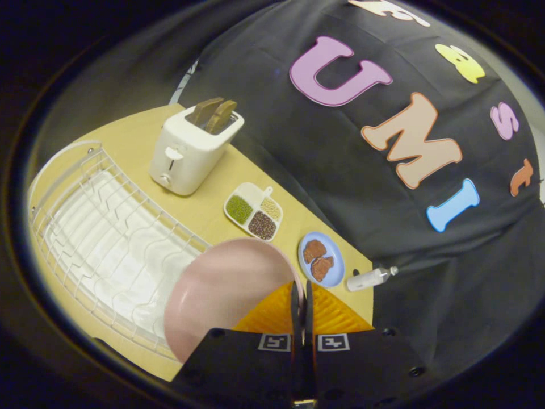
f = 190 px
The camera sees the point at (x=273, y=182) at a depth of 660mm.
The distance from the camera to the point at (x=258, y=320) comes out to 87mm.
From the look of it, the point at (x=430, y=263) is 692mm from the camera.
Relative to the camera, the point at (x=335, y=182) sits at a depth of 697mm.
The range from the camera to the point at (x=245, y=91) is 607mm.
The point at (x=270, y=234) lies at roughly 512mm from the camera.
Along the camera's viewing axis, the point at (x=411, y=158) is 514mm out.
